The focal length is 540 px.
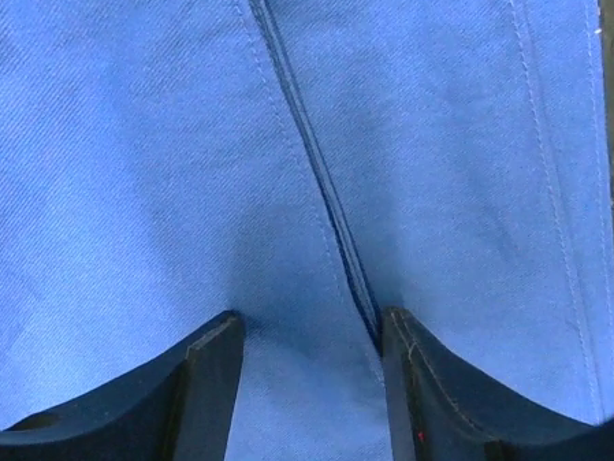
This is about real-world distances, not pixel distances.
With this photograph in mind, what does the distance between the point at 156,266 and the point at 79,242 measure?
0.020 meters

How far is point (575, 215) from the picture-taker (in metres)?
0.134

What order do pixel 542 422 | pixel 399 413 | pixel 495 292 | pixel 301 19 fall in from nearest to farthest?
1. pixel 542 422
2. pixel 399 413
3. pixel 301 19
4. pixel 495 292

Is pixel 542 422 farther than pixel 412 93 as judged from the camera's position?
No

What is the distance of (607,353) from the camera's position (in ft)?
0.487

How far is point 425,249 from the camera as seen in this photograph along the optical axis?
5.44 inches

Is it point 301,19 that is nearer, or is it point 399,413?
point 399,413

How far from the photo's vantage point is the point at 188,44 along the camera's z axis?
4.86 inches

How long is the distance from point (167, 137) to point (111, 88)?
0.017m

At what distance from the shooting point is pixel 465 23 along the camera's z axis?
11.9 cm

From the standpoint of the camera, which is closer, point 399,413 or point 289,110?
point 399,413

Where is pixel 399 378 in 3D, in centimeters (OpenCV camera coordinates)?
(1.8, 2.9, 10.2)

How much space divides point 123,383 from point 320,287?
0.203 feet

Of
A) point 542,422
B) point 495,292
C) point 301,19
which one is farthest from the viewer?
point 495,292

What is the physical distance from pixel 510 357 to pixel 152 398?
0.106 metres

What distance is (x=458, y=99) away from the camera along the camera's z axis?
125 millimetres

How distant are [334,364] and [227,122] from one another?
72 millimetres

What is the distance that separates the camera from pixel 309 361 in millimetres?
150

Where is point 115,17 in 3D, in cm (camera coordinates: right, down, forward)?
(-4.2, -4.7, 12.3)

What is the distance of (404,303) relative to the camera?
0.144 metres

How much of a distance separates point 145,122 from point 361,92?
0.169 feet

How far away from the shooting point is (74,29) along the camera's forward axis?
0.124m

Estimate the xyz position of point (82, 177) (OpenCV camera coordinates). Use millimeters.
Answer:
(-55, -13, 136)
